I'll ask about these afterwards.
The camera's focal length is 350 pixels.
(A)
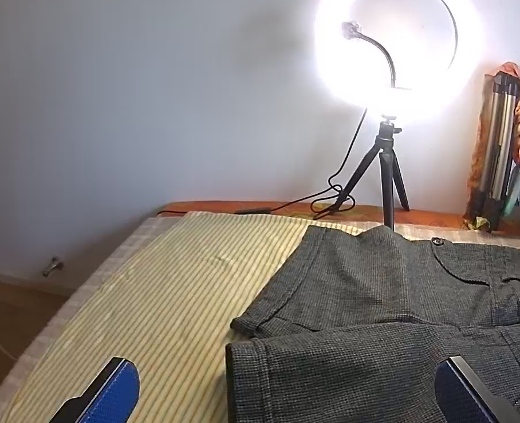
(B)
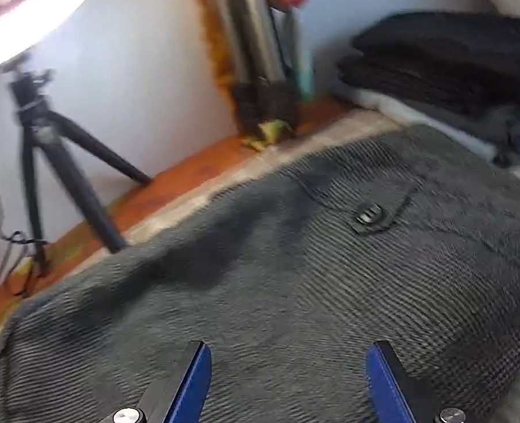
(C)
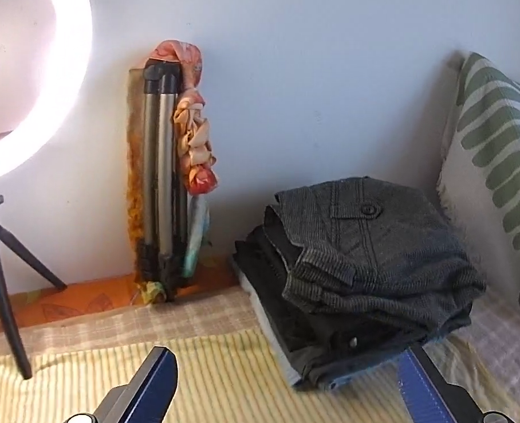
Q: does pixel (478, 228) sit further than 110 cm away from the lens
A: No.
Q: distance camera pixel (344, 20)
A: Estimated at 45.7 cm.
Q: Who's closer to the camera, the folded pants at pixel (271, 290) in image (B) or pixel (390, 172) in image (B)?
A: The closer one is the folded pants at pixel (271, 290) in image (B).
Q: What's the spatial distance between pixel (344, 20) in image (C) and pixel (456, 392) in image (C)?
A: Best guess: 51.2 cm.
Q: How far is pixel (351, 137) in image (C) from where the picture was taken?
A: That's 56.5 cm.
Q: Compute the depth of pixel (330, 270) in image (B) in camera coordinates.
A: Maybe 20.2 cm.
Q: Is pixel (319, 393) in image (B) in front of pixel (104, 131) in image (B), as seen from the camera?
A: Yes.
